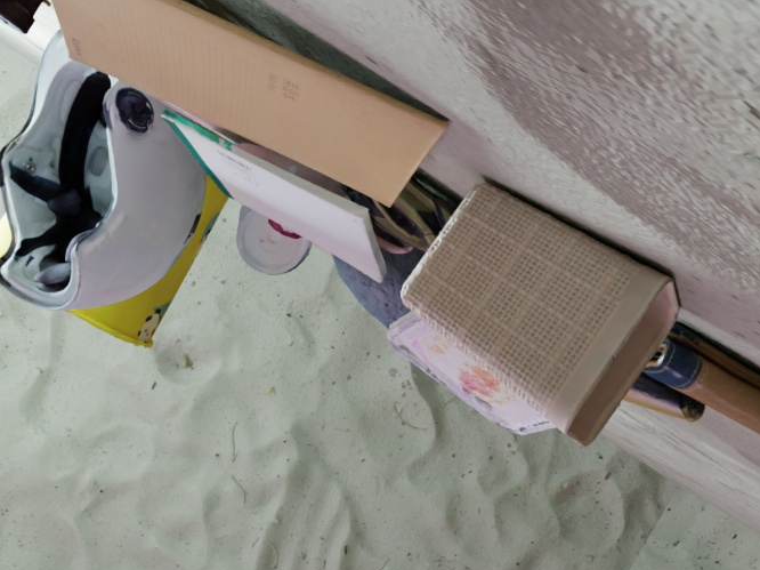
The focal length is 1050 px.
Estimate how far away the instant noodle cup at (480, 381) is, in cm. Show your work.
Edge pixels: (395, 322), (538, 433)
Actual size ~ 13.3 cm
Size in pixels = sqrt((538 - 395)**2 + (433 - 322)**2) = 181 px
Depth = focal length * actual size / size in pixels = 1050 * 13.3 / 181 = 77.2 cm
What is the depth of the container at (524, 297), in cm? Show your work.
Edge pixels: (440, 232), (641, 372)
Actual size ~ 12.9 cm
Size in pixels = sqrt((641 - 440)**2 + (372 - 232)**2) = 245 px
Depth = focal length * actual size / size in pixels = 1050 * 12.9 / 245 = 55.3 cm
